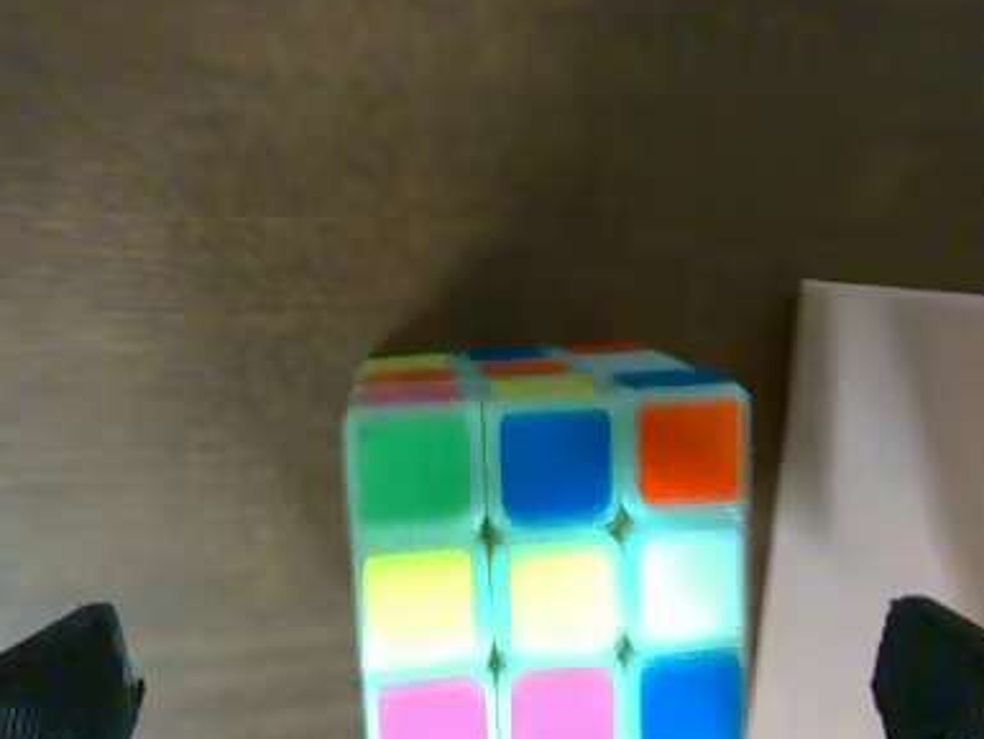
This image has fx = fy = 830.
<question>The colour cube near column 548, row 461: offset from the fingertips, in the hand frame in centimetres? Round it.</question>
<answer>1cm to the right; 1cm up; 3cm forward.</answer>
